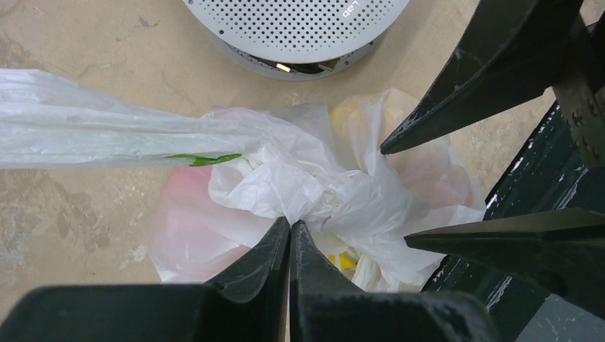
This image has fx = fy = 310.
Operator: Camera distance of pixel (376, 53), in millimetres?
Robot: roughly 301mm
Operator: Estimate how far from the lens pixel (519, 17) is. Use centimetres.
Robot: roughly 7.9cm
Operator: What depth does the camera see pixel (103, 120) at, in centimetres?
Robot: roughly 12.7cm
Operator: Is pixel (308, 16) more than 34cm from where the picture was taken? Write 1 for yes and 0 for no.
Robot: 0
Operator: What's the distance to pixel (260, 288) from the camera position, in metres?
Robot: roughly 0.070m
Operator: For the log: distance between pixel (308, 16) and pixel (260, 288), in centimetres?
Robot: roughly 21.4cm
